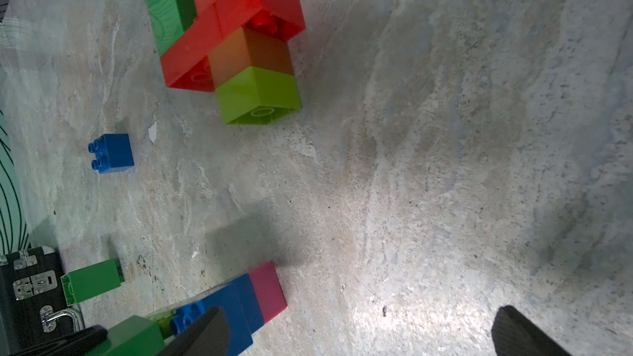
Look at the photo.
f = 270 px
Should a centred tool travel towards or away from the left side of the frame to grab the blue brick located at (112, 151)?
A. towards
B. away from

A.

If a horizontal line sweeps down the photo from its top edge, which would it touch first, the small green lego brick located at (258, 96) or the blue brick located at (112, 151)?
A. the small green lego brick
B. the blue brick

A.

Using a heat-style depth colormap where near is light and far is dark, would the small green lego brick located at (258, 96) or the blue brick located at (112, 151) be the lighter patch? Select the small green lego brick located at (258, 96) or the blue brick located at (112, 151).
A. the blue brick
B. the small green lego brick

B.

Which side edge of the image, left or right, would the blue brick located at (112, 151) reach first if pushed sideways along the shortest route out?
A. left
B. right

A.

